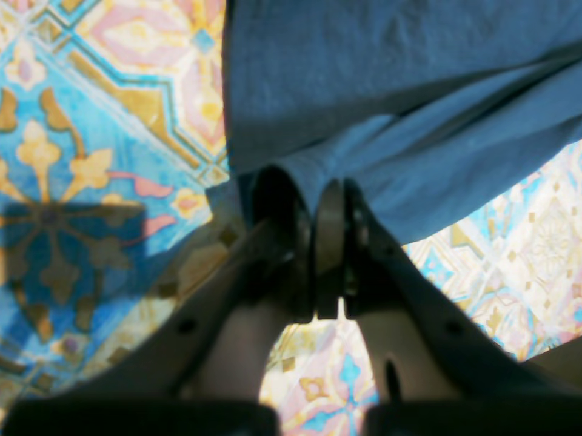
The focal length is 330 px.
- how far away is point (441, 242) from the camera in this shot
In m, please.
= 0.196
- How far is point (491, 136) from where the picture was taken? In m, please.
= 0.184
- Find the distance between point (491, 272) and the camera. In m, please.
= 0.217
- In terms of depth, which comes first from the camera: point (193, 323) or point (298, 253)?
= point (193, 323)
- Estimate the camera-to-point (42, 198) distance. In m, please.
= 0.131
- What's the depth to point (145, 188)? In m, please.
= 0.141
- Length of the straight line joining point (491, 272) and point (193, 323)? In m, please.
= 0.221
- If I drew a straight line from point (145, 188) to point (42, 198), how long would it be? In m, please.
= 0.034
